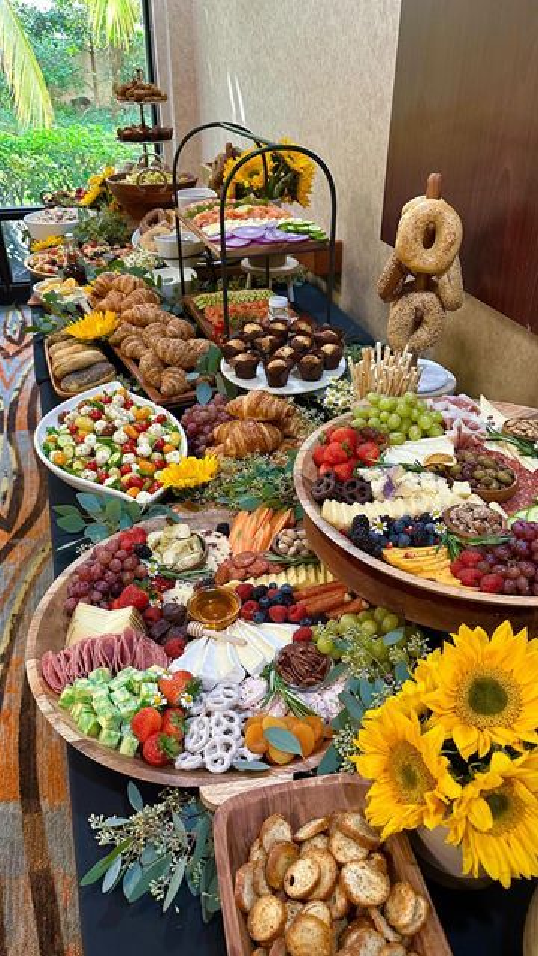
Check whether the width of the eucalyptus sprig near column 159, row 850 is under 0.3 meters. Write 1 for yes and 0 for no.

1

What's the straight distance from the pile of croissant near column 148, row 332 over to the round wooden platter near column 65, row 723 (meters)? Round it.

It comes to 1.2 meters.

Which one is closer up, the pile of croissant near column 148, row 332 or the stacked bagel near column 423, row 274?

The stacked bagel, it seems.

